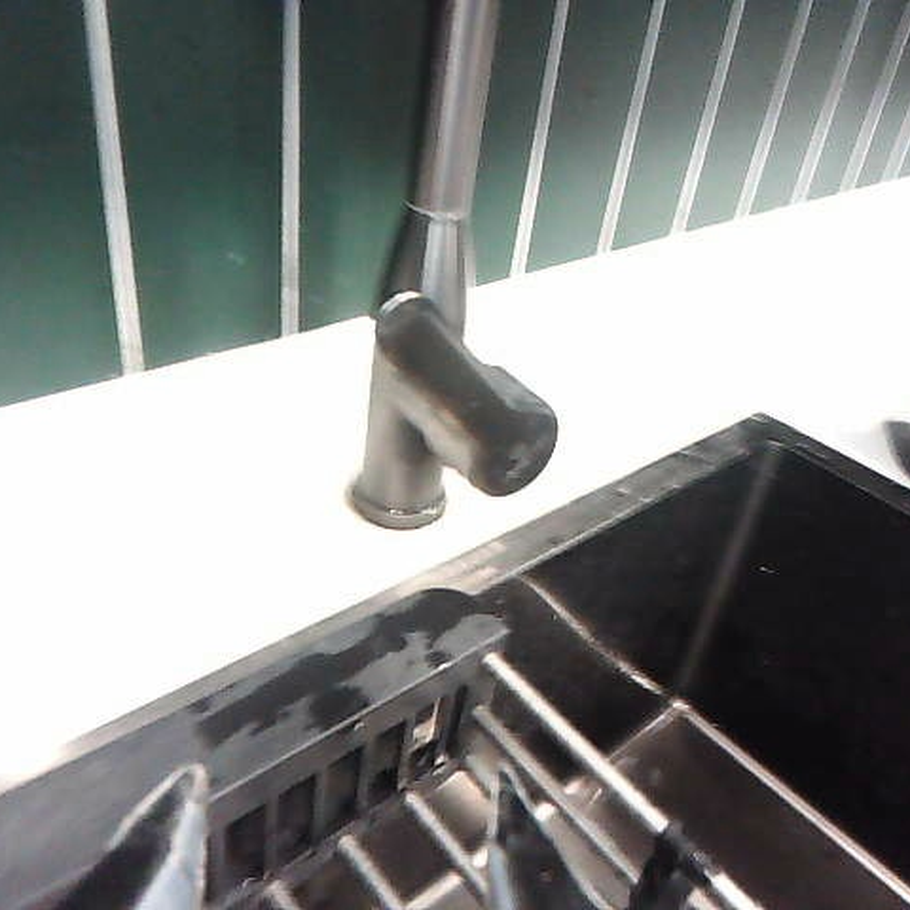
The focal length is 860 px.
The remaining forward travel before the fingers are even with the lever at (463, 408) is 200 millimetres.
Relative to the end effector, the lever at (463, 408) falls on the right.
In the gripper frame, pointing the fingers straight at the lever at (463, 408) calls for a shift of 18 millimetres to the right and 48 millimetres down.
